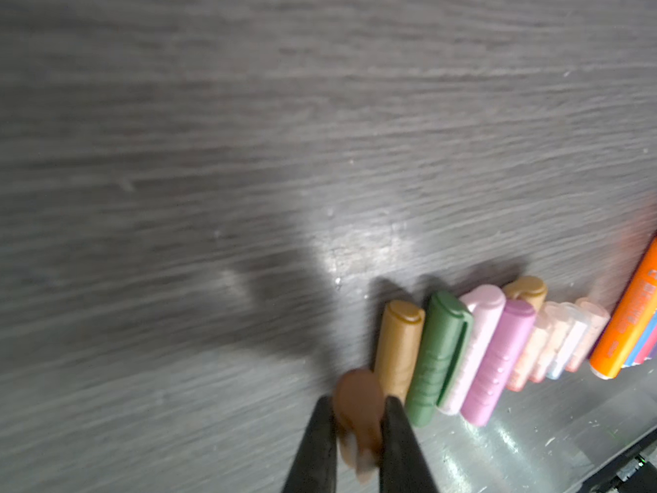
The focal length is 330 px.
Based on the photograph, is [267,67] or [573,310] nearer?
[267,67]

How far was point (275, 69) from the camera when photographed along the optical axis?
0.064 meters

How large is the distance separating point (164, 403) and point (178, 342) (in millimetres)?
20

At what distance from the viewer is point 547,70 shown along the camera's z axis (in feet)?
0.283

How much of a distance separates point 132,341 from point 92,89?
52 millimetres

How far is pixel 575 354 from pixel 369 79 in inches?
6.98

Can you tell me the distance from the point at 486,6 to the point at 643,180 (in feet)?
0.402

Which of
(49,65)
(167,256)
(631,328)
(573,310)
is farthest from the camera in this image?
(631,328)

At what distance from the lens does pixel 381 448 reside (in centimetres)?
8.0

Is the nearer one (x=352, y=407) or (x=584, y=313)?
(x=352, y=407)

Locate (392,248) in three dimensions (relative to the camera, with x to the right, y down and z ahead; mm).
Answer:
(20, 0, 98)

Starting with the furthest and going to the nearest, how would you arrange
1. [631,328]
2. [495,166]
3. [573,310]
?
1. [631,328]
2. [573,310]
3. [495,166]

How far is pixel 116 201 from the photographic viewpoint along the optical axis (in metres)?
0.067

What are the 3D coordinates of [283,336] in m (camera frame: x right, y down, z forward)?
(-0.013, 0.025, 0.100)

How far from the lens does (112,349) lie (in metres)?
0.082

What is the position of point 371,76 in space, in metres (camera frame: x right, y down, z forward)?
(0.010, -0.035, 0.071)

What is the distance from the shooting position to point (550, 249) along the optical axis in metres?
0.131

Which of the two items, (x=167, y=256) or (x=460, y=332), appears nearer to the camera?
(x=167, y=256)

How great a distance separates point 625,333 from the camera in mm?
188

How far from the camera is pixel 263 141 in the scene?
70 mm

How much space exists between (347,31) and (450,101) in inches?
1.26

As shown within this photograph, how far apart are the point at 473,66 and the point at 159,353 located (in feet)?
0.338

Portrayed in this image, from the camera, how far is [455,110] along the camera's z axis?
8.2 centimetres
